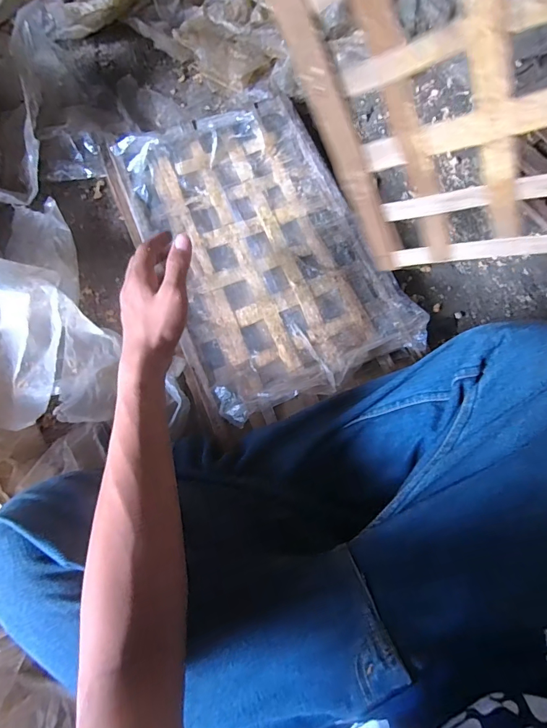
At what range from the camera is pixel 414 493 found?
0.37 meters

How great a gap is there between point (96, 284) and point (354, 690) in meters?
0.60

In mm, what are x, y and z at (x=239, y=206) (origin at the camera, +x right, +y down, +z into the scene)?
(-54, -250, 627)

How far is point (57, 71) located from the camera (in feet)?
2.17

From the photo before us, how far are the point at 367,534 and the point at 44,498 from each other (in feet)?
0.95

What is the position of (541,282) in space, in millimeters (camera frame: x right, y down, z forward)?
(447, -137, 661)

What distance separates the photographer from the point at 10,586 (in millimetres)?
310

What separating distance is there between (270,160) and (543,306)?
0.51 m

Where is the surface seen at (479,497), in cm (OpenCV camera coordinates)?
(18.9, 12.3, 36.2)

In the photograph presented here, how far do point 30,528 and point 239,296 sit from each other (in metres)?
0.39

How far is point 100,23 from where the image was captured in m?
0.67

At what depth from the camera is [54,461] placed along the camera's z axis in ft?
1.56

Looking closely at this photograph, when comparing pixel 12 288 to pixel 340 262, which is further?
pixel 340 262

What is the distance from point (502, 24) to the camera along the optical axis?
27.8cm

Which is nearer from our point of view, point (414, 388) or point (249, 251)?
point (414, 388)

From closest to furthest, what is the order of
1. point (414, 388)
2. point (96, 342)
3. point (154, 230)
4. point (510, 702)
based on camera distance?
1. point (510, 702)
2. point (414, 388)
3. point (96, 342)
4. point (154, 230)

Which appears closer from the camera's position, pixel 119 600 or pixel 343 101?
pixel 119 600

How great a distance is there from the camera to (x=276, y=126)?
0.66 meters

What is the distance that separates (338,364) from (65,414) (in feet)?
1.17

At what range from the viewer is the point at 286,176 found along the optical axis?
64.5 cm

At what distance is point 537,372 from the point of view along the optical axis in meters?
0.37

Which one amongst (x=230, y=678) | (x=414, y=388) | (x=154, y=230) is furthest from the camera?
(x=154, y=230)

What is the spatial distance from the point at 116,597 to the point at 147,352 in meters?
0.19
